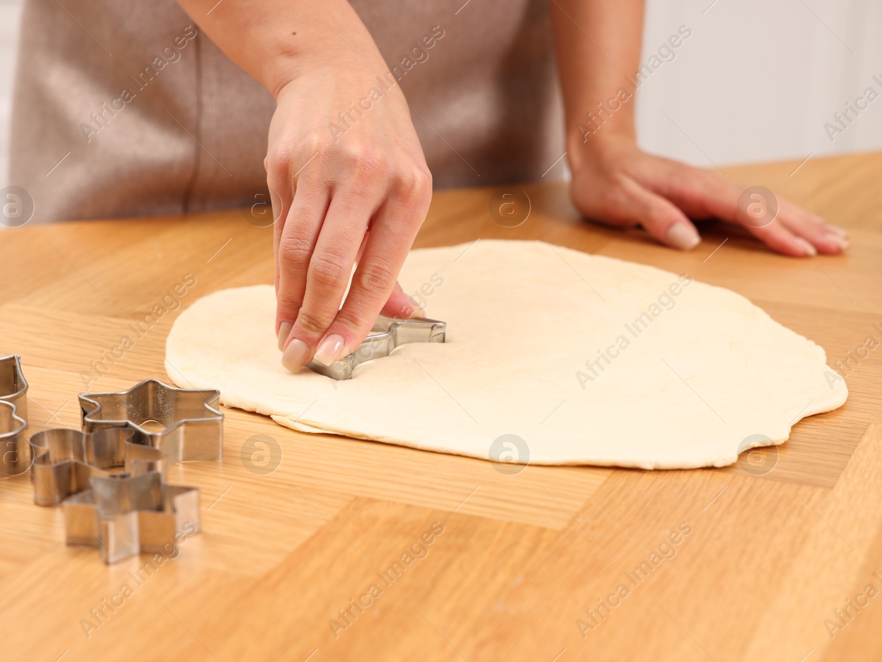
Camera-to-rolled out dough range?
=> 28.1in
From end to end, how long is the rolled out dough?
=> 12.9in
